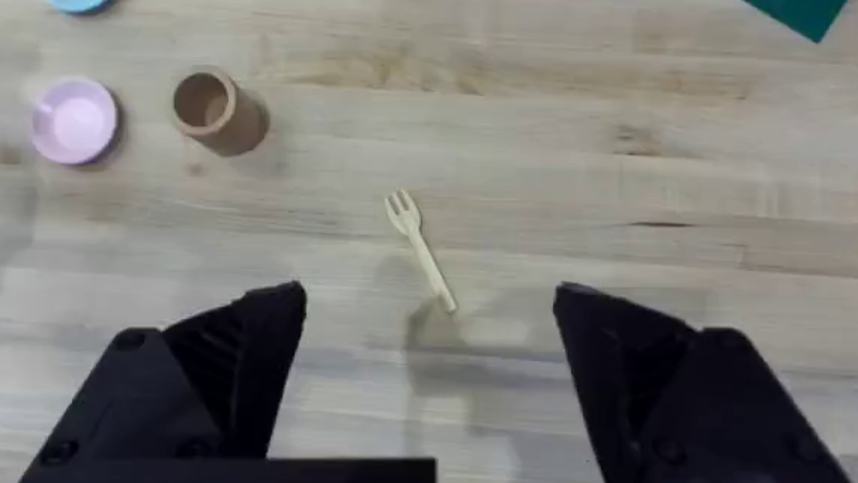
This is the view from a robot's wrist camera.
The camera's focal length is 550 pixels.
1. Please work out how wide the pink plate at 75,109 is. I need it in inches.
Approximately 3.1 in.
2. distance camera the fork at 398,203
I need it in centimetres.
Approximately 47.2 cm.
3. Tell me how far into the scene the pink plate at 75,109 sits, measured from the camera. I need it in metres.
Approximately 0.493 m.
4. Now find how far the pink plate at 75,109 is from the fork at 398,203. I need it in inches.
Approximately 12.0 in.
